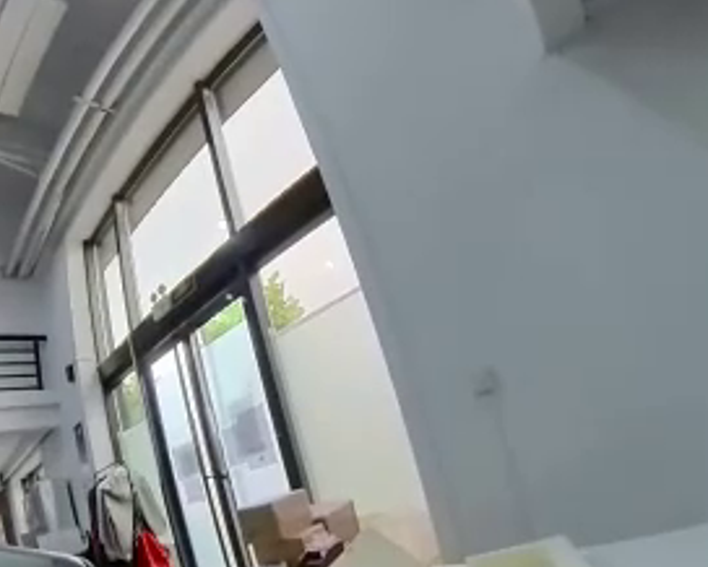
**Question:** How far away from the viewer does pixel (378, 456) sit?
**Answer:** around 1.942 metres

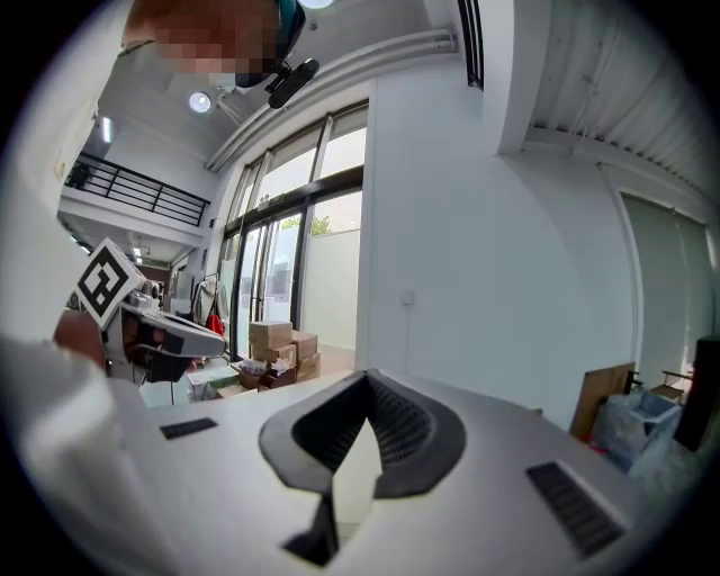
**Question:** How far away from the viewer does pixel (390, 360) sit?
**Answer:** around 1.103 metres

